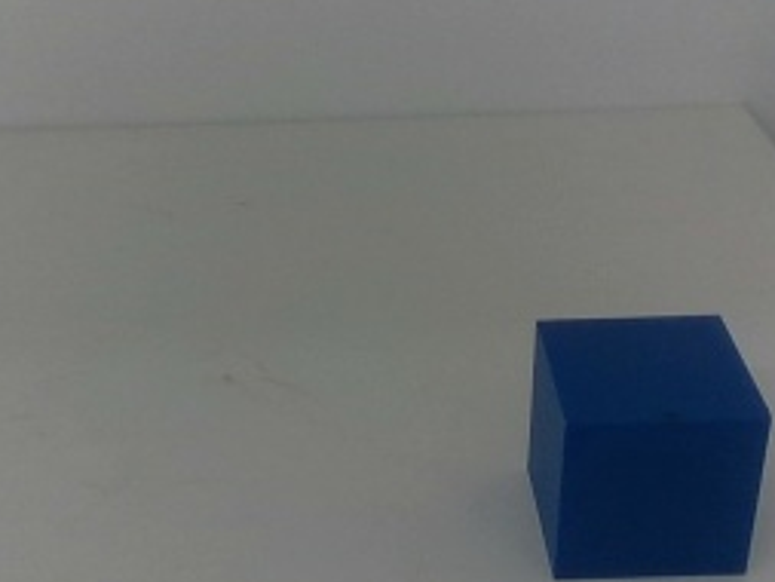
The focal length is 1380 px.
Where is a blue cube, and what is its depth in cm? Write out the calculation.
Pixel: (654, 421)
Endpoints: (645, 320), (653, 574)
Apparent size = √((653 - 645)² + (574 - 320)²) = 254 px
Real size ≈ 6.8 cm
Distance from the camera = focal length × real size / apparent size = 1380 × 6.8 / 254 = 36.9 cm
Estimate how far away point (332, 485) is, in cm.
40.4
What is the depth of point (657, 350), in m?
0.366
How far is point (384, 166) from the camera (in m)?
0.595
